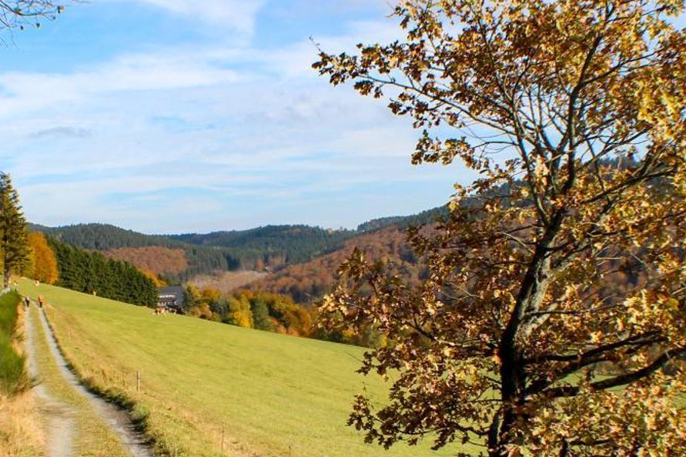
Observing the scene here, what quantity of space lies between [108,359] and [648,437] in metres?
39.1

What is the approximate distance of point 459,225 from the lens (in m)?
6.04

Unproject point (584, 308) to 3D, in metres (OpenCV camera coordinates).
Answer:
(1.78, 0.62, 5.87)

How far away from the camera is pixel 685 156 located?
4.49 metres

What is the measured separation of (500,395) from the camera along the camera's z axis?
639 cm

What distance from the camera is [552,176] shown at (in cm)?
574

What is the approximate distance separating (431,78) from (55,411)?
59.3 ft

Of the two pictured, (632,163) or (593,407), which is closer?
(593,407)

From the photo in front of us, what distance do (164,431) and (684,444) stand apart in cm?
1375

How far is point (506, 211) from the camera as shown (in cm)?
581

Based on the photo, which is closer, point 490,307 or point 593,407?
point 593,407

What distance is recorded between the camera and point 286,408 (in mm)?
40747

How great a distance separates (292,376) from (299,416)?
1692cm

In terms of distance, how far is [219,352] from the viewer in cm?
5976

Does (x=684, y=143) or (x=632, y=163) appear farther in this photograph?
(x=632, y=163)

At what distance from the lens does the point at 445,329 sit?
5991 millimetres

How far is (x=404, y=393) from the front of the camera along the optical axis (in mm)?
6269

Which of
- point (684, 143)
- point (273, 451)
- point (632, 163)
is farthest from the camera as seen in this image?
point (273, 451)

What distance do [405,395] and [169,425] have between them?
1331 centimetres

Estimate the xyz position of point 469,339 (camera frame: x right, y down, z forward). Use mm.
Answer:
(971, 895, 6070)

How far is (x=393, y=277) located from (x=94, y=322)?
60.7 meters

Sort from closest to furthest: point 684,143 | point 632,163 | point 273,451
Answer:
point 684,143 → point 632,163 → point 273,451

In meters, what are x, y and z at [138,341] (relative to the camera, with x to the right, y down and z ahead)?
(-16.09, 8.87, 56.67)
